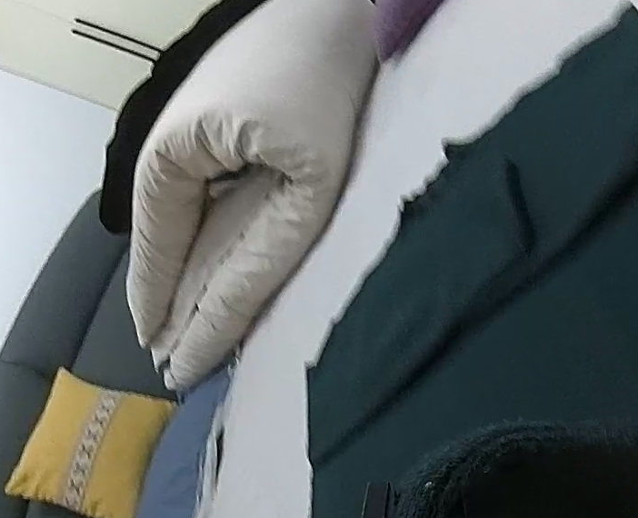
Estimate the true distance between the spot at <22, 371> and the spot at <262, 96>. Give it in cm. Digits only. 142.3
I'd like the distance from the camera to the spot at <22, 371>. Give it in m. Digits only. 1.798
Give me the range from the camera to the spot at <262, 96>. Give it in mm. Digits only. 974
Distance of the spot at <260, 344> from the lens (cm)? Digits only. 117.2
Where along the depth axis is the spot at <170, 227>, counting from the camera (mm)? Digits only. 1187
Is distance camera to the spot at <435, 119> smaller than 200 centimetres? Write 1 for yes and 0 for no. 1
